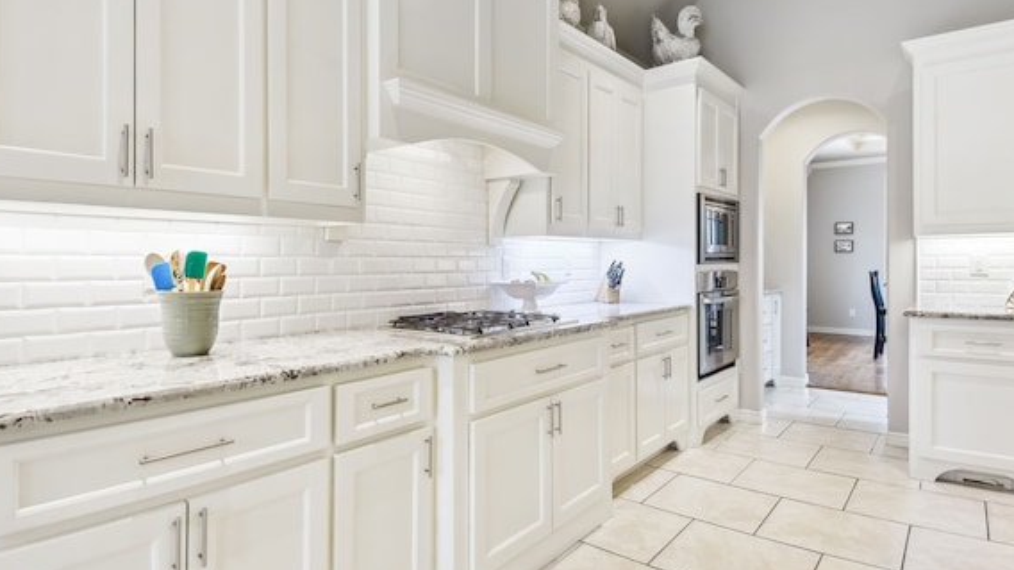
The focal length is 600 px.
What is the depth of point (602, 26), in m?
3.623
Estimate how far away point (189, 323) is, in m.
1.652
